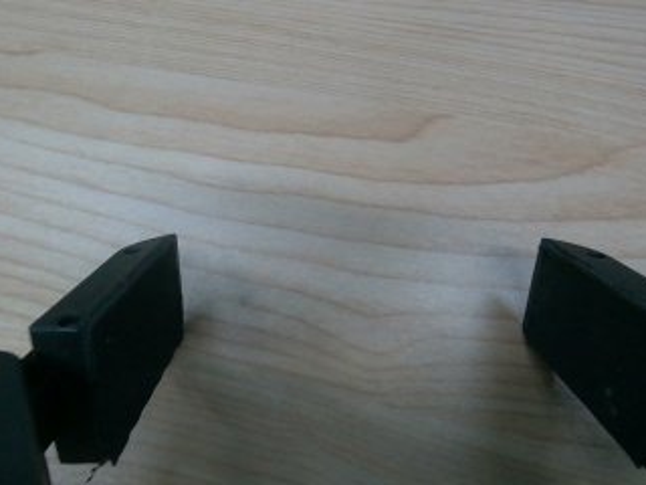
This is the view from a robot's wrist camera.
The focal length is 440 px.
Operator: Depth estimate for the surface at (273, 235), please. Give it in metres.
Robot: 0.112
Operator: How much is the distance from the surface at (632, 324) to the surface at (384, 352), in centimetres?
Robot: 4.8
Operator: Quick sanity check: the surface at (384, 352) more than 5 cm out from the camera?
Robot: Yes
